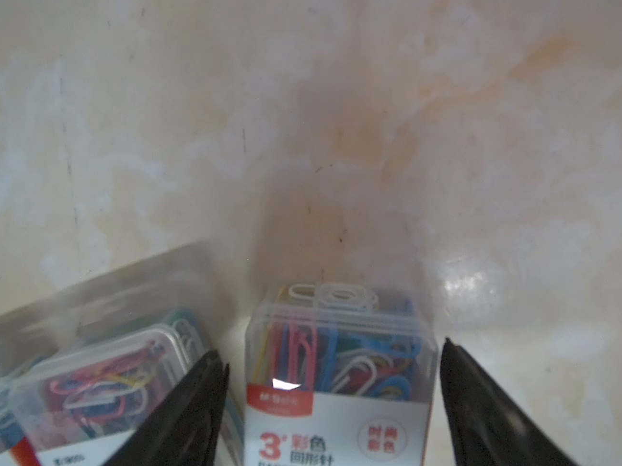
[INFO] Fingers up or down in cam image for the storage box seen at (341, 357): Up.
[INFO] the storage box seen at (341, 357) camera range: 8 cm.
